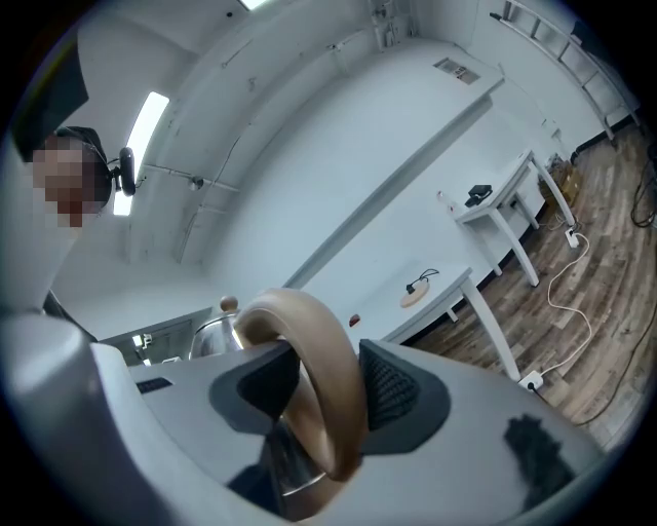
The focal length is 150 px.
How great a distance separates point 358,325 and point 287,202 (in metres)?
1.48

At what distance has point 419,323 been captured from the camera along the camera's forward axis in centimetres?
48.6

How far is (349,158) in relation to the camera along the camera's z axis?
1.40 m

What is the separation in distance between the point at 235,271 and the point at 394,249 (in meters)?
2.16

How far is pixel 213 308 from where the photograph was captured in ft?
7.19

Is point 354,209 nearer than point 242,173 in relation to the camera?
Yes

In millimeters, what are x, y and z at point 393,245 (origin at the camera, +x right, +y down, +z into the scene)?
(631, -170, 1463)

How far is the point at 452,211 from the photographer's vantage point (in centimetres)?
119.3

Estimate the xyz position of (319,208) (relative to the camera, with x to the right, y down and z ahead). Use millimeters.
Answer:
(-103, -562, 1557)

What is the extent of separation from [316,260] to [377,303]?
923mm

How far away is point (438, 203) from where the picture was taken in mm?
1271

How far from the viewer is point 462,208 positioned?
3.753 feet

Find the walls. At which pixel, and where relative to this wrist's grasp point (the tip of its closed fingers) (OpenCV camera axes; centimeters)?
[307, 174], offset (-24.0, -102.9, 146.8)

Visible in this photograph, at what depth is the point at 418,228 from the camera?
136.7cm

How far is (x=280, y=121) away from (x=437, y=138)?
189.6 centimetres

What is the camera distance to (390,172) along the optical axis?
1.28m

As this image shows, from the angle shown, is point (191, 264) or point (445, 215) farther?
point (191, 264)

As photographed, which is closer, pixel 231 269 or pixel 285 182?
pixel 285 182
